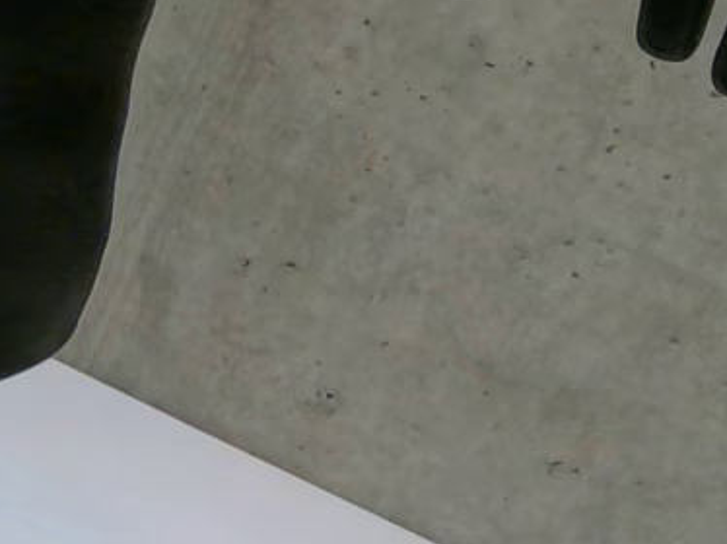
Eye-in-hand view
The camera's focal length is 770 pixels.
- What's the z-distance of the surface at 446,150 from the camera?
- around 0.635 metres
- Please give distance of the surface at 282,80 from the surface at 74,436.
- around 0.327 metres
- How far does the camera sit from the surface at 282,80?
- around 0.655 metres
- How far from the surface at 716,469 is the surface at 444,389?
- around 0.238 metres
